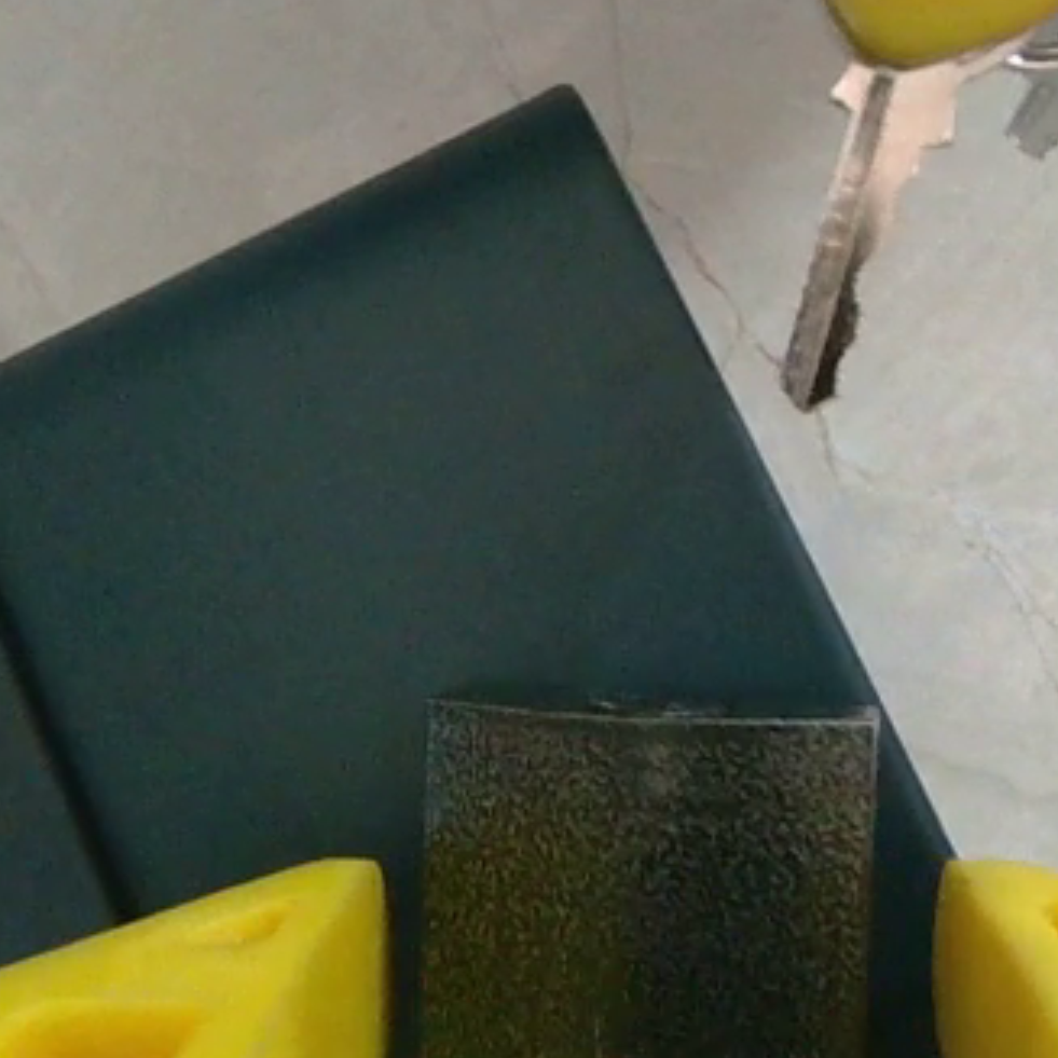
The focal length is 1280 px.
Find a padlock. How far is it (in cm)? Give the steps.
Position in the image: (648, 914)
Edge pixels: (423, 958), (869, 968)
Size in pixels = sqrt((869 - 423)^2 + (968 - 958)^2) = 446 px
True size: about 3.1 cm
Depth = focal length * true size / size in pixels = 1280 * 3.1 / 446 = 8.9 cm
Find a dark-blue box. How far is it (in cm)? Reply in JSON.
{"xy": [257, 512], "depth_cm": 10.8}
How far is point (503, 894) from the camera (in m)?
0.088
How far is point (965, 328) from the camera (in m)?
0.221
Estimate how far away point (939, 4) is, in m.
0.083
